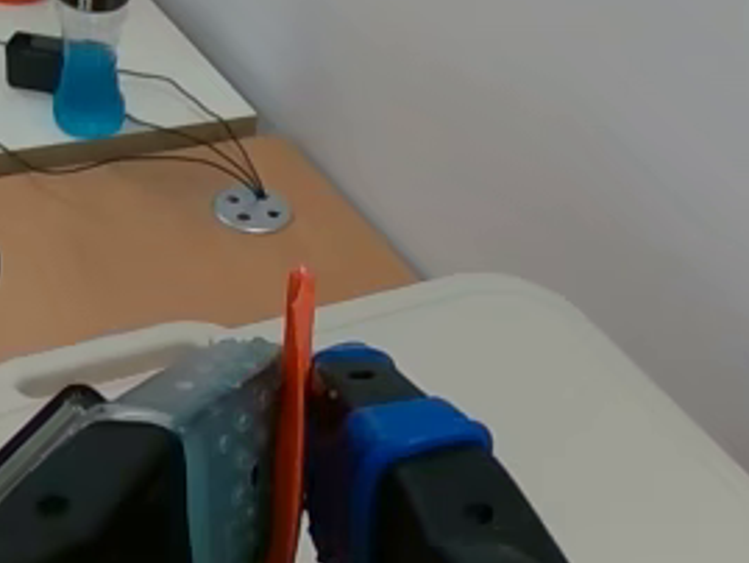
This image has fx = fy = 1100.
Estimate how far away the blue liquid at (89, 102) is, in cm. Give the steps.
Real span ≈ 9.0 cm
Edge pixels: (89, 43), (89, 137)
Apparent span = 137 − 43 = 94 px
Depth = focal length × real span / apparent span = 1100 × 9.0 / 94 = 105.3 cm
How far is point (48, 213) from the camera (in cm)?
99.1
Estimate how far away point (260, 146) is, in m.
1.144
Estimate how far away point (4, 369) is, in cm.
54.7
